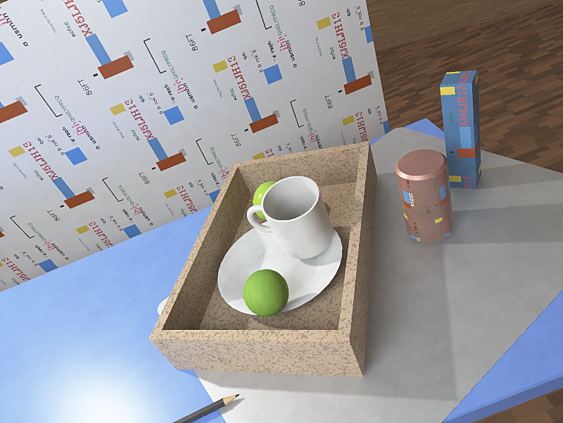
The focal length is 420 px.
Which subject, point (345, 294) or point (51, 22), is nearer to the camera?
point (345, 294)

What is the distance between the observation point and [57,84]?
3.005 feet

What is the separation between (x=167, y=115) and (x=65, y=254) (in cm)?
50.4

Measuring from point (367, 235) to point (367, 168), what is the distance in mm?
117

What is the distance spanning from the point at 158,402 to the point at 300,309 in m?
0.221

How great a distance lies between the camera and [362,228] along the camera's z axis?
577 mm

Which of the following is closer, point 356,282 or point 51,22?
point 356,282

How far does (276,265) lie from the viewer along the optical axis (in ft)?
2.166

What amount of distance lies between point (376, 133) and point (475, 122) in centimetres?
57.2

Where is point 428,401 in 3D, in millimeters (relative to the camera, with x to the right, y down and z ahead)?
(156, 201, 445)

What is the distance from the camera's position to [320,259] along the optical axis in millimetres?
636

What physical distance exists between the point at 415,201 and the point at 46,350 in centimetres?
63.1

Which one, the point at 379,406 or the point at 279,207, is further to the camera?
the point at 279,207

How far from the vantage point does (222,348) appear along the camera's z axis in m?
0.512

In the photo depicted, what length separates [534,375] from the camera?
16.99 inches

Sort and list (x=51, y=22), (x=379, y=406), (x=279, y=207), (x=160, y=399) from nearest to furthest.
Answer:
(x=379, y=406) < (x=160, y=399) < (x=279, y=207) < (x=51, y=22)

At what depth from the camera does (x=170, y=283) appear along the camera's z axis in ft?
2.366

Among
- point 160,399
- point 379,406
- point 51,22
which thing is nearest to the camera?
point 379,406

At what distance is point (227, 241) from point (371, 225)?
0.246m

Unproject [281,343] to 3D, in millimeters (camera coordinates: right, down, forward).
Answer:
(0, 149, 475)

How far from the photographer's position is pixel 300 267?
64.0 cm

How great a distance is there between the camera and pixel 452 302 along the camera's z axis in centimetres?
52.2

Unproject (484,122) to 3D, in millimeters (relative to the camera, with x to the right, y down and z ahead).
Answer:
(1109, -486, 2295)
